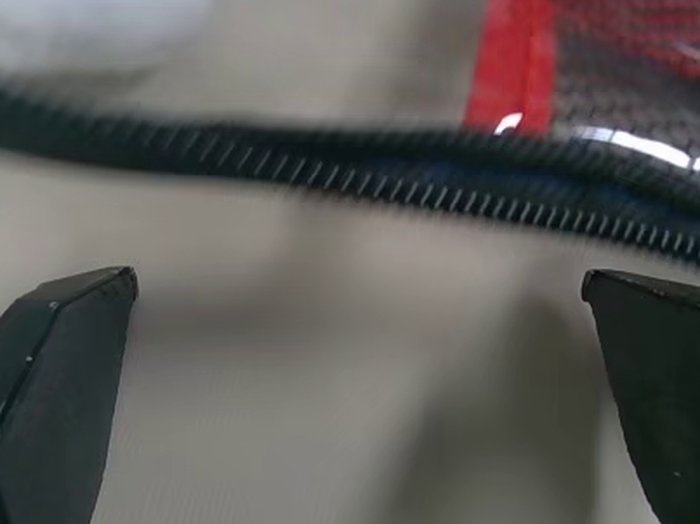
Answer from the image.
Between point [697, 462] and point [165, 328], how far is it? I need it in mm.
71
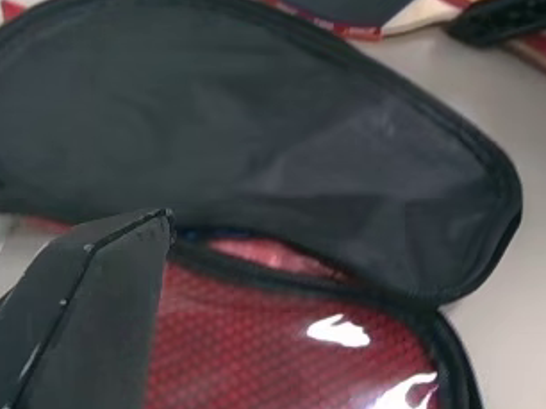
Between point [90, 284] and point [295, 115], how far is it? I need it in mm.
261
